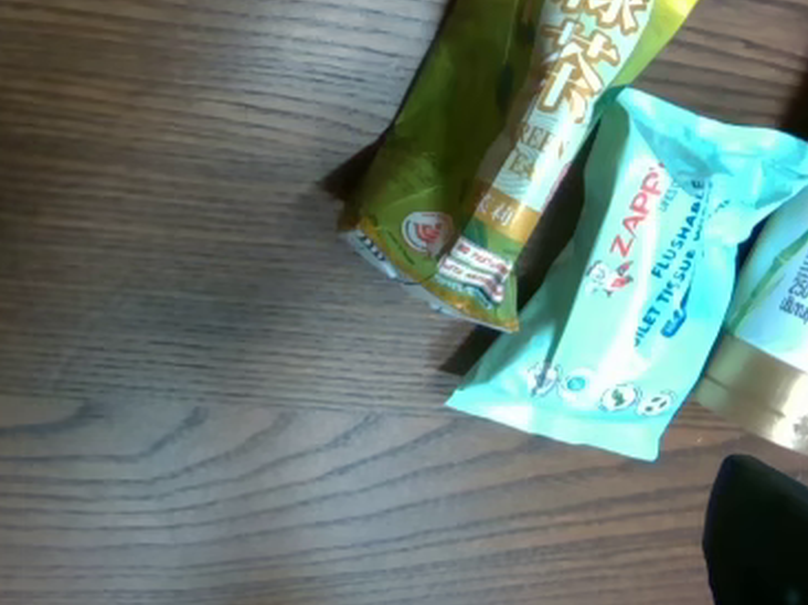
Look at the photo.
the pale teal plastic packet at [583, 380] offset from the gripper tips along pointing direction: 4.6 inches.
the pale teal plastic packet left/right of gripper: Right.
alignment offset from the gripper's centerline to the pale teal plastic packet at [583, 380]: 3.4 inches to the right, 2.8 inches down.
